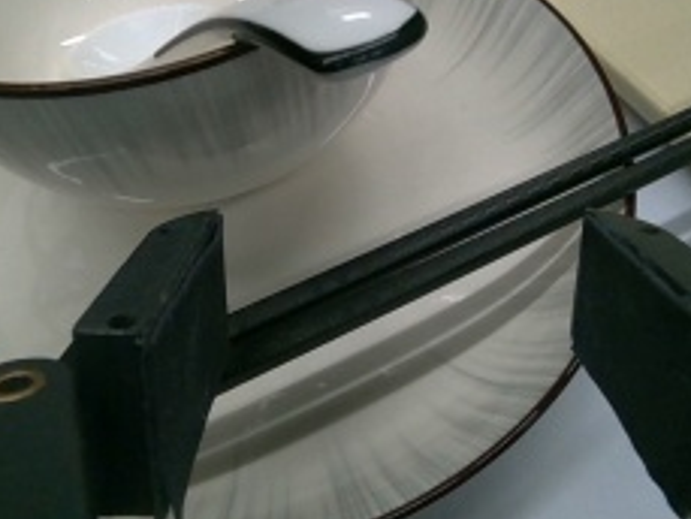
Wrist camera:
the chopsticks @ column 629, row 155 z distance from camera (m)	0.124
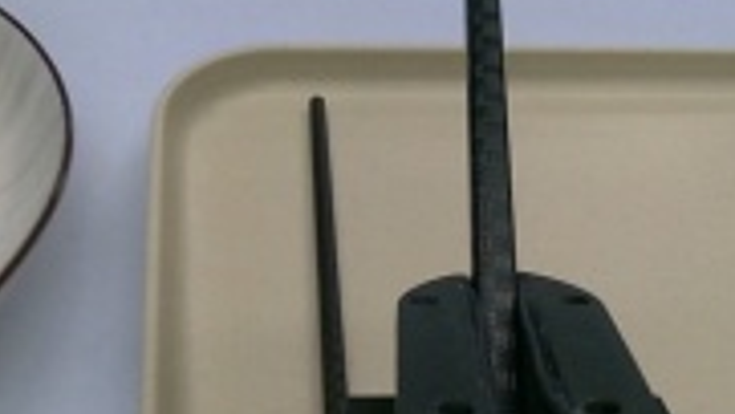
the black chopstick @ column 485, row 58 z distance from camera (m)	0.129
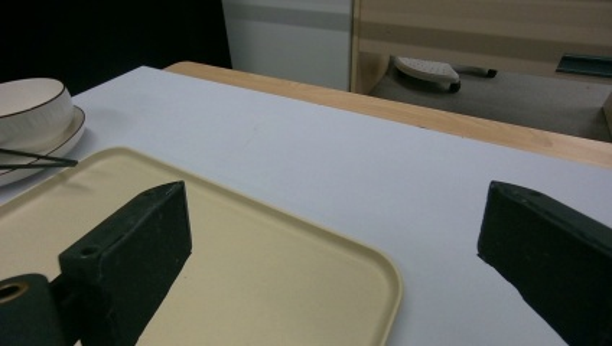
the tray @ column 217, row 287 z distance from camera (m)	0.244
